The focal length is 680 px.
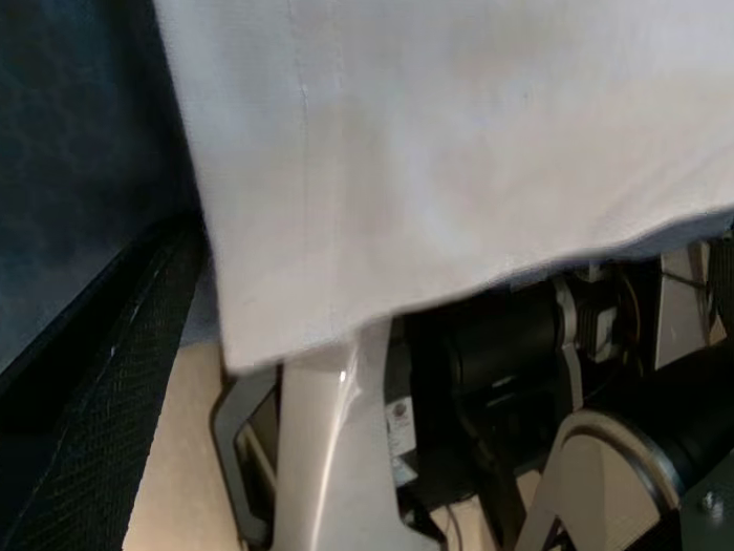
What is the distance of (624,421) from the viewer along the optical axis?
0.416 m

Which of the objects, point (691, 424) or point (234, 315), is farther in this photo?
point (691, 424)

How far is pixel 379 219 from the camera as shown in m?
0.143

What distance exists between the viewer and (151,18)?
101 mm

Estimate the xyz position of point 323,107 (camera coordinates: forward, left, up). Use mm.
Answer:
(118, 7, 29)

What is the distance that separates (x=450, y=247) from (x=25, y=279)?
8.7 centimetres

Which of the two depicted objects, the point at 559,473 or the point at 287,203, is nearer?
the point at 287,203

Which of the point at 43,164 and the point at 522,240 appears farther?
the point at 522,240

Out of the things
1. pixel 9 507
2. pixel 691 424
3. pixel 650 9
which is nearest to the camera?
pixel 9 507

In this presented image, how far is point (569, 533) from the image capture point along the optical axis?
496mm

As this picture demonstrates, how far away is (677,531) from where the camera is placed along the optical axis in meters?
0.317

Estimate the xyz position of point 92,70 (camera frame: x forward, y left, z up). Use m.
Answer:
(0.101, 0.040, 0.030)

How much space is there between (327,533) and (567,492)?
219 mm

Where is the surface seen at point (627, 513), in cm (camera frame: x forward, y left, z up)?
(42.0, -16.3, -14.9)

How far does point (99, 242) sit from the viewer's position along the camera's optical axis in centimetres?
12.1

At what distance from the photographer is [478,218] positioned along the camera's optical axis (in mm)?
157

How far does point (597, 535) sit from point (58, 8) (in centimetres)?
47.0

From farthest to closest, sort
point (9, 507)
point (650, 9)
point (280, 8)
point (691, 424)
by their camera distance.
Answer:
1. point (691, 424)
2. point (650, 9)
3. point (280, 8)
4. point (9, 507)

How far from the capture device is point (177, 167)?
0.395 feet

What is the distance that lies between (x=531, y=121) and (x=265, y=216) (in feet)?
0.198

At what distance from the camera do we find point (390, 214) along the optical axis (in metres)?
0.143

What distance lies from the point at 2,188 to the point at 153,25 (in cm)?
3.4

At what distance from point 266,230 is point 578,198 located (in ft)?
0.266
